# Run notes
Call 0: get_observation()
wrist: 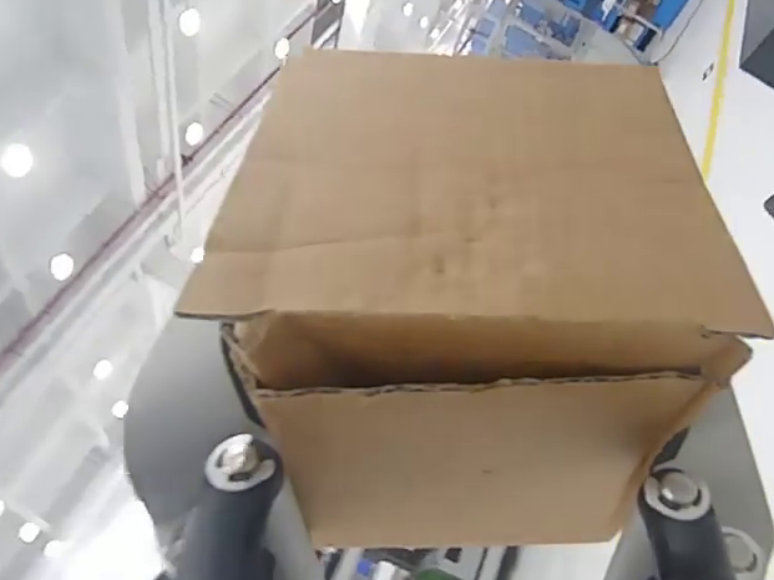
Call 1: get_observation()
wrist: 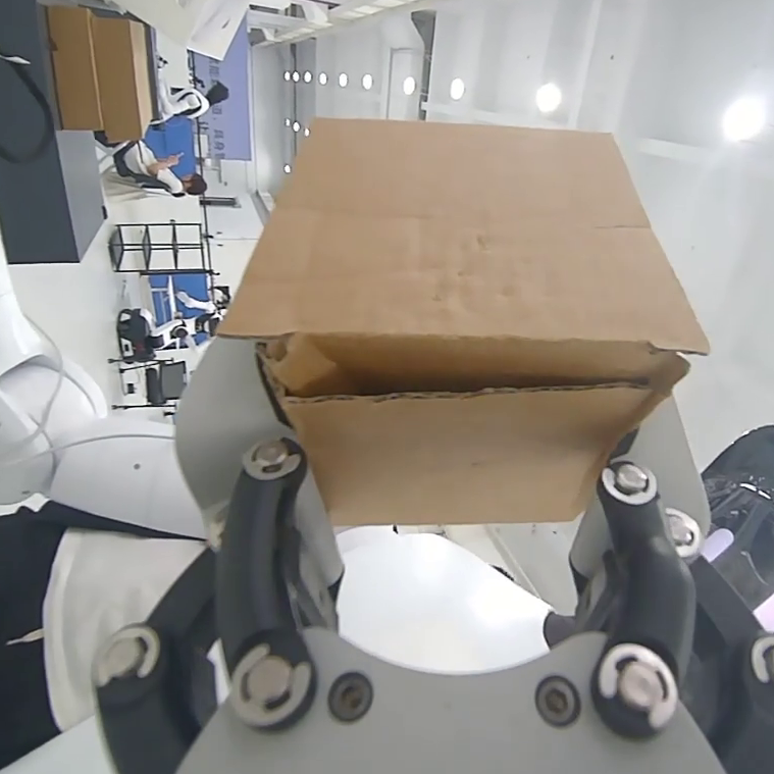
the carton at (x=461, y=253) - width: 81 mm
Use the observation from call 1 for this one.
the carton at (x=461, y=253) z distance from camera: 92 mm
